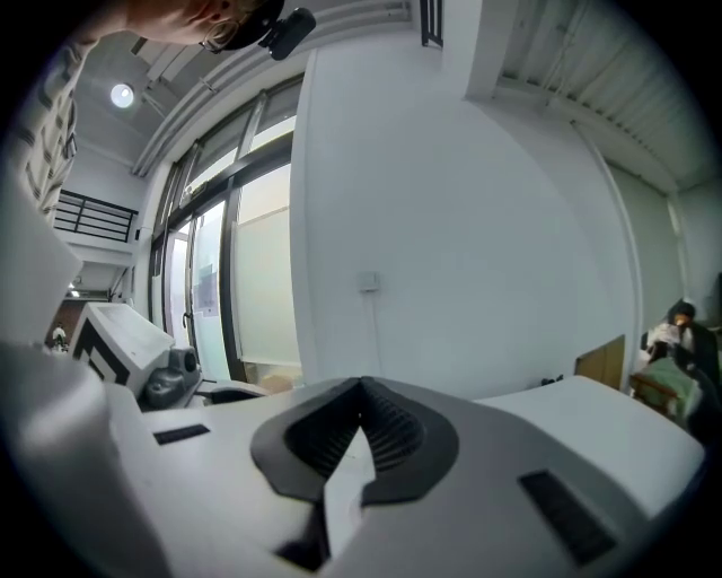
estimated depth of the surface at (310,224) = 78.0 cm
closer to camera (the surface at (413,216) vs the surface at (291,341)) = the surface at (413,216)
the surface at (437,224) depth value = 66.5 cm
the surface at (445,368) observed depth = 63.7 cm
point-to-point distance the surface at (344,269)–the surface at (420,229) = 36.7 cm
